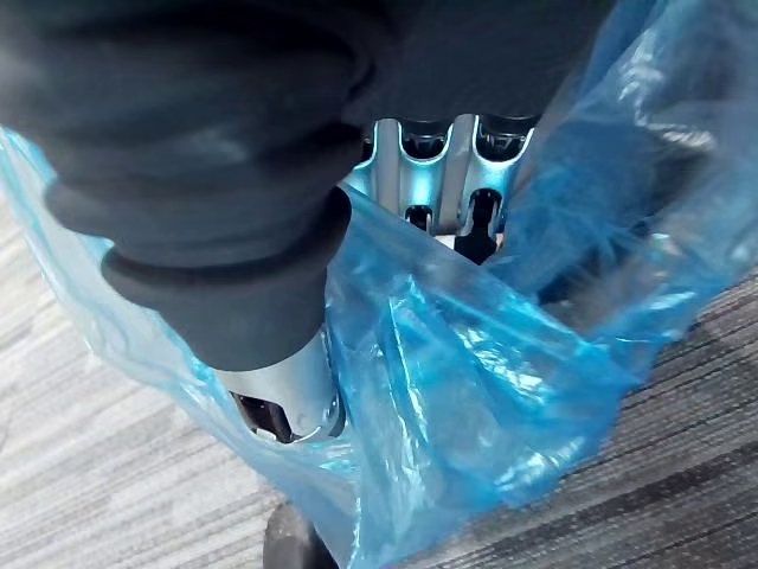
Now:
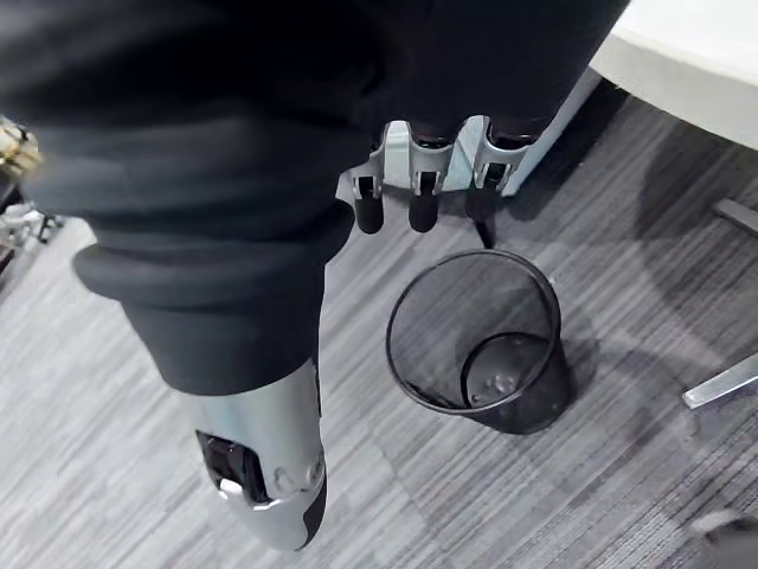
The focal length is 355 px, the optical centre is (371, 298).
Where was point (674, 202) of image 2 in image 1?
out of view
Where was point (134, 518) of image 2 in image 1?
out of view
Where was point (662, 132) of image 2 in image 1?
out of view
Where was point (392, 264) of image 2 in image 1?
hidden
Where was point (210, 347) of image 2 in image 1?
on the gripper
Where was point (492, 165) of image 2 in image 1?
on the gripper
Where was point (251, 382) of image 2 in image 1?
on the gripper
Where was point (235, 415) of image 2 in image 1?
on the gripper
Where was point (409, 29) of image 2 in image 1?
on the gripper
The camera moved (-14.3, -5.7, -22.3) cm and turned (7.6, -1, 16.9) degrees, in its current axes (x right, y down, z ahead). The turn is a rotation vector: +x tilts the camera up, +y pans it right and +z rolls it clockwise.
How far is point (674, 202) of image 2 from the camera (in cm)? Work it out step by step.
Same point in image 1: out of view, so can't triangulate
Estimated depth: about 62.0 cm
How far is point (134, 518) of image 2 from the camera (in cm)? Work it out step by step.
Same point in image 1: out of view, so can't triangulate
Estimated depth: about 102.7 cm
